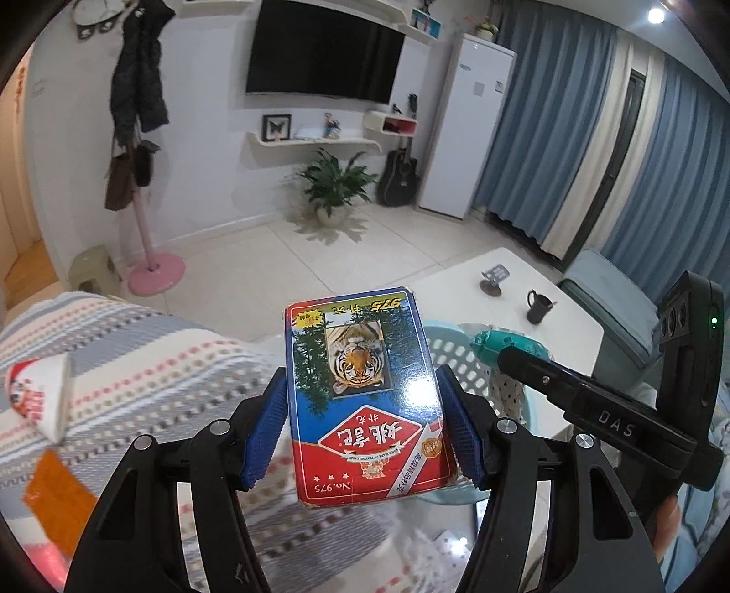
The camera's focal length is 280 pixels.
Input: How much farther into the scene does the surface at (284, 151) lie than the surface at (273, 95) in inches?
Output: 12.0
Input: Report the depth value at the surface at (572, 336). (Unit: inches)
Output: 34.6
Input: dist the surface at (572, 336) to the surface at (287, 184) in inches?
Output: 72.8
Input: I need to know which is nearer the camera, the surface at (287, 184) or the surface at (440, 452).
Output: surface at (440, 452)
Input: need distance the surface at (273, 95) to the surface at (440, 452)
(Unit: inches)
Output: 71.6
